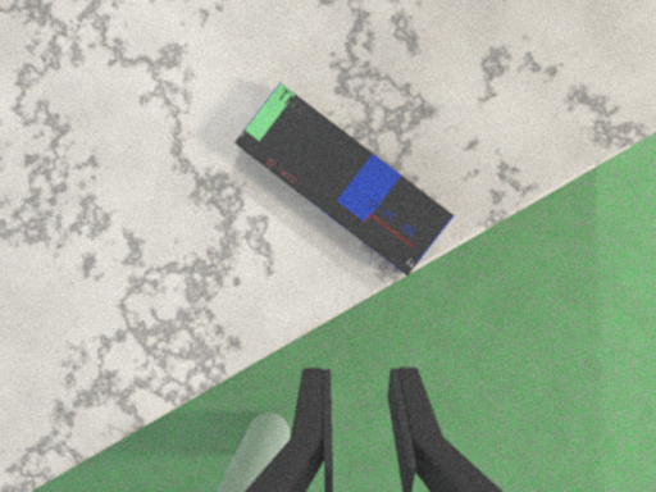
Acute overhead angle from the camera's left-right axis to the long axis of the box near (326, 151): 38°
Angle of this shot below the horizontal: 88°
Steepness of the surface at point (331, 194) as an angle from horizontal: 0°
